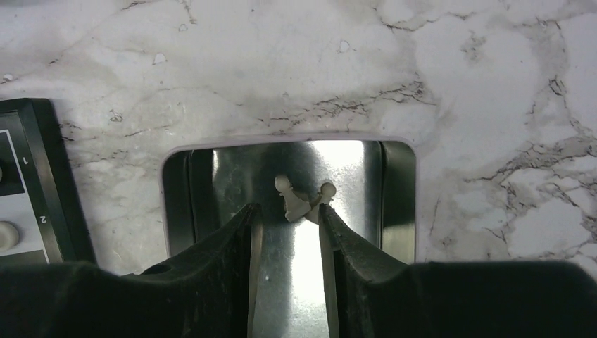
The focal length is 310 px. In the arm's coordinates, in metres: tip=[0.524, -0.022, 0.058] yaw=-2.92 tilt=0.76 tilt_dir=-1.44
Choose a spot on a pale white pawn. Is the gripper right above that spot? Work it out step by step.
Pale white pawn: pixel (326, 193)
Where the gripper would land: (287, 197)
Error right in the picture: about 0.024 m
Error up in the picture: about 0.002 m
Picture right, in the arm's axes = (cos(yaw), sin(yaw)) = (cos(-2.92), sin(-2.92)) = (-0.976, -0.220)
Picture up, in the arm's axes = (-sin(yaw), cos(yaw)) = (0.220, -0.976)
Move = error right * picture right + error up * picture up = 0.024 * (-0.976, -0.220) + 0.002 * (0.220, -0.976) = (-0.023, -0.007) m
Goal = tip + move = (0.524, -0.022) + (-0.023, -0.007) = (0.501, -0.029) m
Distance to move = sqrt((-0.023)^2 + (-0.007)^2) = 0.024 m
Lined up (within 0.02 m)? 0.024 >= 0.02, so no
